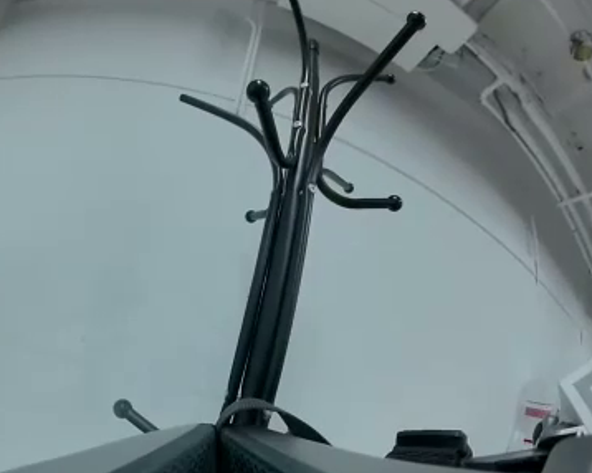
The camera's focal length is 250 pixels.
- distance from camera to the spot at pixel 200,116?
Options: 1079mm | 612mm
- 1079mm
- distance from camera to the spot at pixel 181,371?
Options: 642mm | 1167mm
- 642mm
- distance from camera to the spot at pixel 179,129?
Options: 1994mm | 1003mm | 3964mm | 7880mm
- 1003mm
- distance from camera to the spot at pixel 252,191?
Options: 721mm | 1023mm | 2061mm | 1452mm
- 1023mm
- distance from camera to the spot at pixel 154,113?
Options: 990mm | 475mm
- 990mm
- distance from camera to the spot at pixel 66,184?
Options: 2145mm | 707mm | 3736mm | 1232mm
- 707mm
